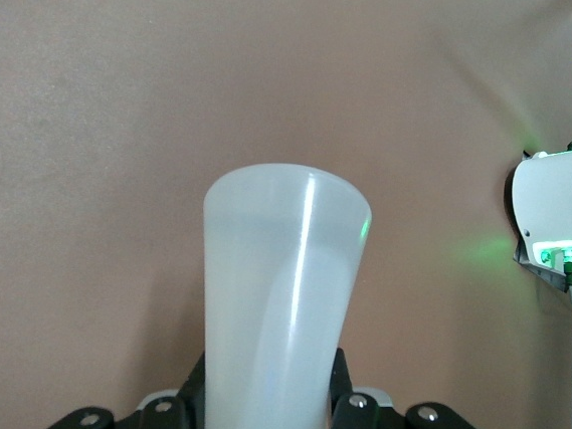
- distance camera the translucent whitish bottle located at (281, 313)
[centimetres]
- Approximately 12.2 centimetres.
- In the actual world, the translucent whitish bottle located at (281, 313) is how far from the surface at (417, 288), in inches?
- About 12.9 inches.
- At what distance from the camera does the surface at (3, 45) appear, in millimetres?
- 243 millimetres from the camera.
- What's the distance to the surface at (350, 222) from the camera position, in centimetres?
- The camera is 13.6 centimetres from the surface at (350, 222).
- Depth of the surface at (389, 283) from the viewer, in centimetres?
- It's about 39.1 centimetres away.
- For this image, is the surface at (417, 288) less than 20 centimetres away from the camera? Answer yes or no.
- no
